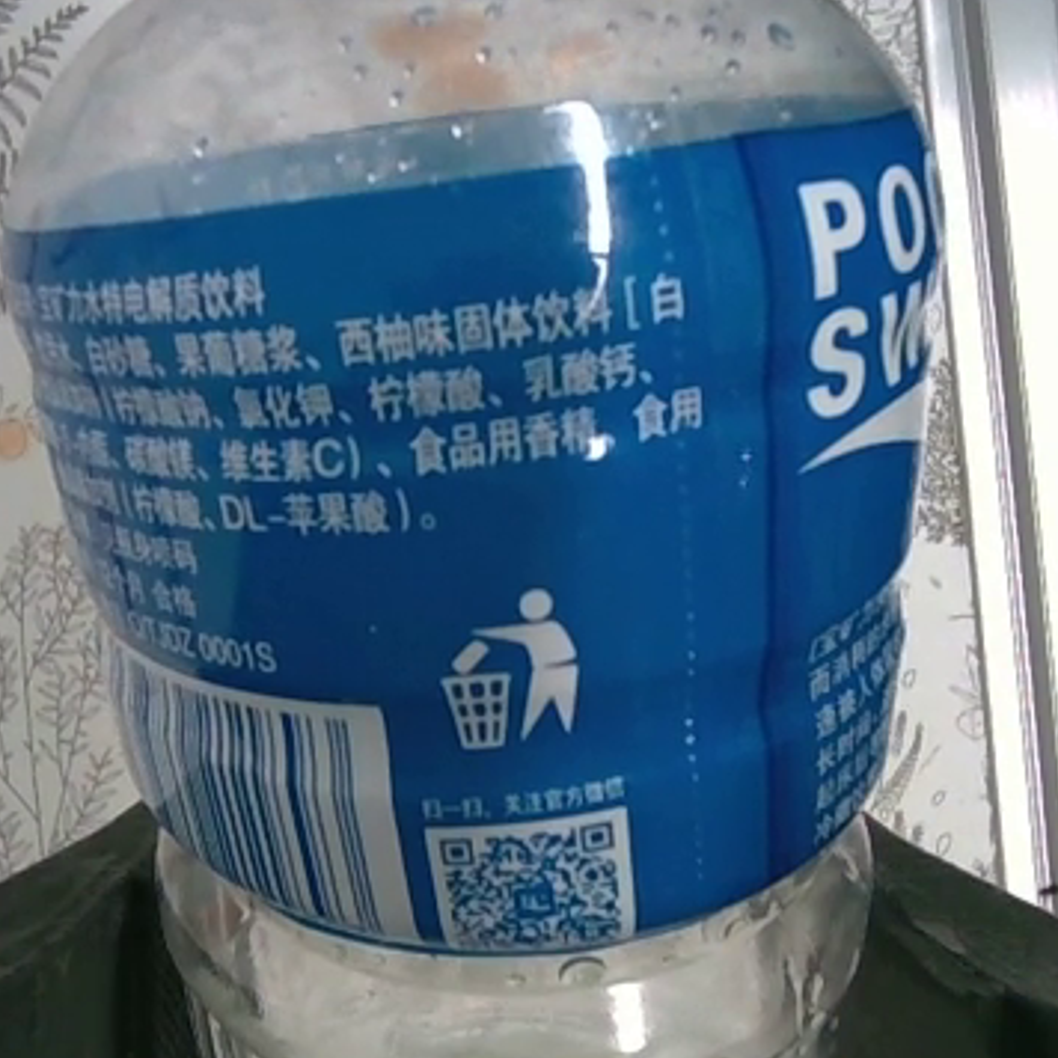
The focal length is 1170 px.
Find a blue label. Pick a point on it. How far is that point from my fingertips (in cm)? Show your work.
Where the fingertips would meet: pixel (506, 770), depth: about 14.9 cm
Blue label: pixel (485, 494), depth: about 5.9 cm
Ahead = object depth - fingertip depth = 5.9 - 14.9 = -9.0 cm
Right of the fingertips: about -0.2 cm
Down from the fingertips: about -2.5 cm
Straight-line distance = sqrt(ahead^2 + right^2 + down^2) = sqrt((-9.0)^2 + (-0.2)^2 + (-2.5)^2) = 9.3 cm
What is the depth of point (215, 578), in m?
0.066
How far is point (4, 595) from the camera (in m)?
0.367
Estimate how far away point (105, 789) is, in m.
0.359
